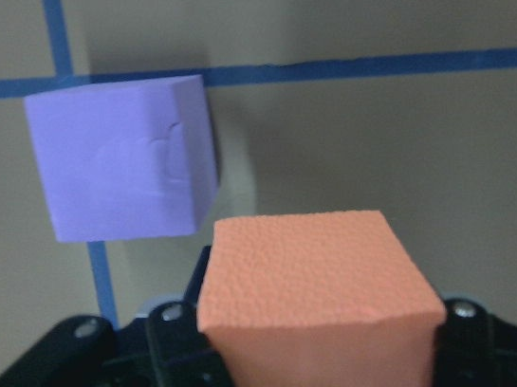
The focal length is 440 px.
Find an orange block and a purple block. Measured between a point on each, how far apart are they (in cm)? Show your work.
Orange block: at (314, 301), depth ≈ 10.7 cm
Purple block: at (124, 150), depth ≈ 17.6 cm
Gap in the image plane ≈ 7.8 cm
Depth gap = 17.6 - 10.7 = 6.9 cm
Straight-line distance = √(gap in the image plane² + depth gap²) = √(7.8² + 6.9²) = 10.4 cm
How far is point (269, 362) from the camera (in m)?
0.103
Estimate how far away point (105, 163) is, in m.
0.178
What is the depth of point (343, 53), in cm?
22.2
